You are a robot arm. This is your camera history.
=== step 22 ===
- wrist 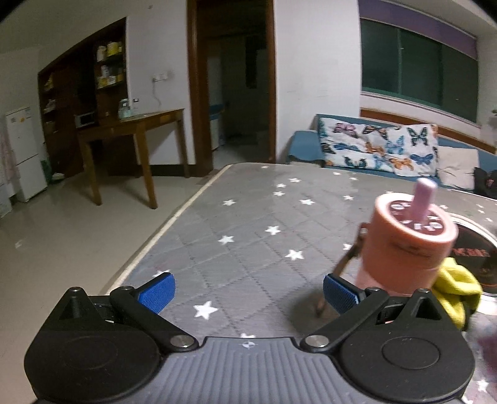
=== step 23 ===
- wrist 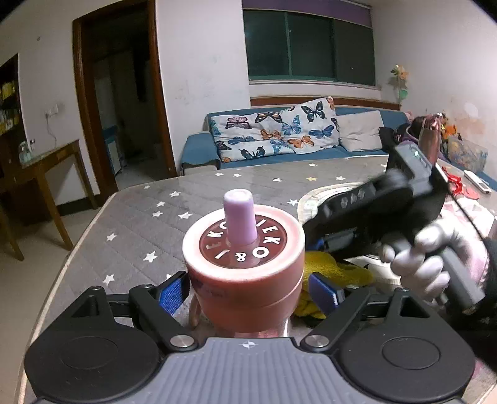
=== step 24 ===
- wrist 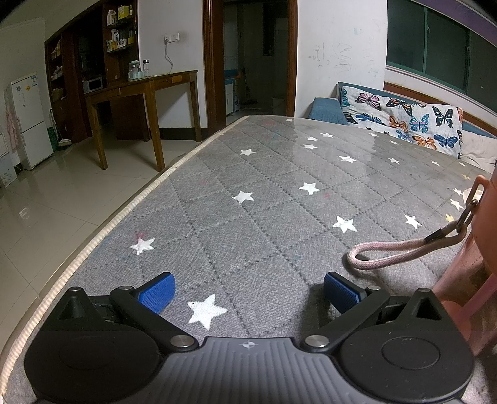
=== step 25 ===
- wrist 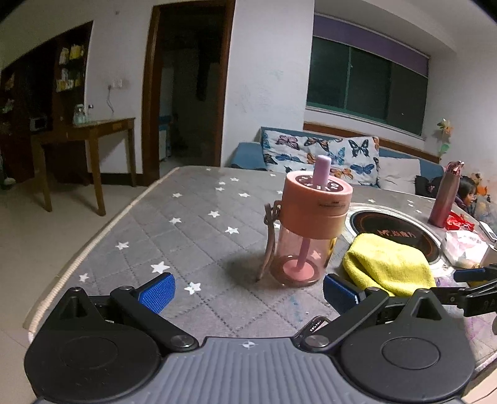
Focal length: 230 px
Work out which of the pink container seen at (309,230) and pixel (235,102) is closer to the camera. the pink container seen at (309,230)
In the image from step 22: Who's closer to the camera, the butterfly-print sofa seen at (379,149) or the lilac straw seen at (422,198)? the lilac straw
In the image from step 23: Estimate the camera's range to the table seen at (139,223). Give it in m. around 0.44 meters
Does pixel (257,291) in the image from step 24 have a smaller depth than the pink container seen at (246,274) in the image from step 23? no
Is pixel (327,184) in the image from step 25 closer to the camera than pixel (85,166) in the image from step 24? yes
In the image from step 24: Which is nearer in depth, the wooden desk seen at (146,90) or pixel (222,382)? pixel (222,382)
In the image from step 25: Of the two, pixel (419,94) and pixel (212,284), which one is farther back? pixel (419,94)
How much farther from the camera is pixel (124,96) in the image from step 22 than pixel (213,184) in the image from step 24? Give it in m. 2.11 meters
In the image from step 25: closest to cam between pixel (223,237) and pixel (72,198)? pixel (223,237)
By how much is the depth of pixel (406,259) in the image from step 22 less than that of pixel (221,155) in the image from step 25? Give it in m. 2.13 meters
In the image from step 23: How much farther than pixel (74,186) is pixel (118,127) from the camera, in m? around 1.22 meters
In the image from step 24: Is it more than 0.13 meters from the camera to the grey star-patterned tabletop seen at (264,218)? yes
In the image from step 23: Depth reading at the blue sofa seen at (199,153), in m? around 1.46 meters
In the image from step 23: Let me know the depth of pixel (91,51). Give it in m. around 1.59 meters
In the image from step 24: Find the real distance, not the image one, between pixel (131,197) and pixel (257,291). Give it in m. around 0.19 meters
